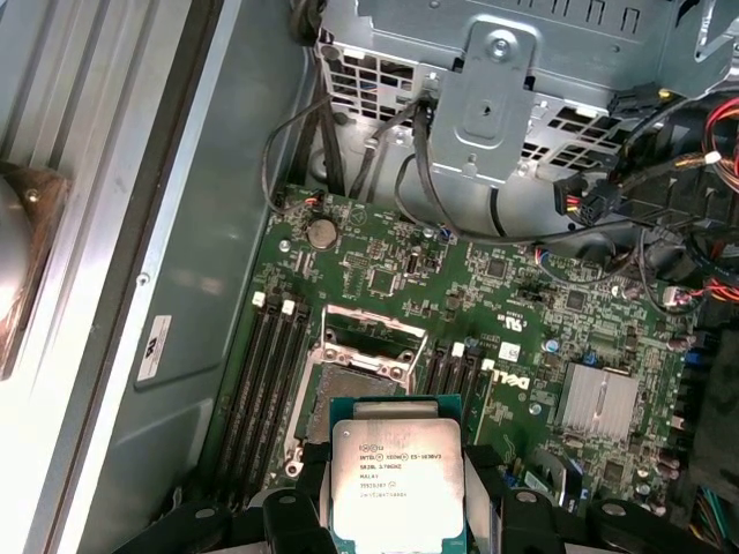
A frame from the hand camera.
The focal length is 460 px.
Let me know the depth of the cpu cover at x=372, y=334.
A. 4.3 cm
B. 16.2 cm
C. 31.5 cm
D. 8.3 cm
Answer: C.
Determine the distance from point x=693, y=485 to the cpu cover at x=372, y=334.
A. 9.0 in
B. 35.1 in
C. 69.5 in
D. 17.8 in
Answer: A.
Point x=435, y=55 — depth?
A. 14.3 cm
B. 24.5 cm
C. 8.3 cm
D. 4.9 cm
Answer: B.
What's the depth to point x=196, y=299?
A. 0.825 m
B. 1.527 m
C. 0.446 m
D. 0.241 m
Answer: D.
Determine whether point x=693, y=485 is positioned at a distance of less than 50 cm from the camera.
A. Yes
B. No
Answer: A.
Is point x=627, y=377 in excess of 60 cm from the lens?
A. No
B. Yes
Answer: A.
